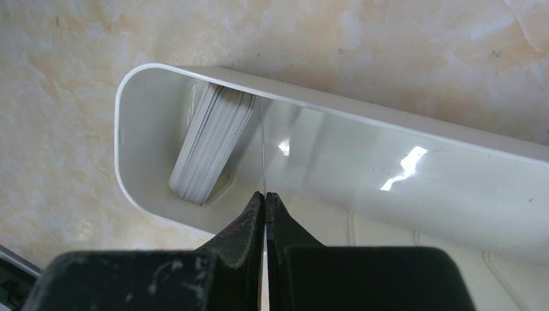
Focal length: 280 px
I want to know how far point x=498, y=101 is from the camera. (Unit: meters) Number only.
0.193

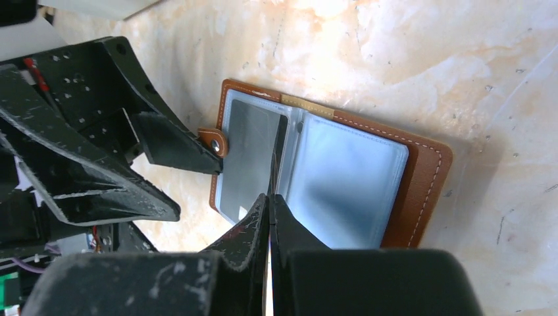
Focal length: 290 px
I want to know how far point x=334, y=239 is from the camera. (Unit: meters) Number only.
0.146

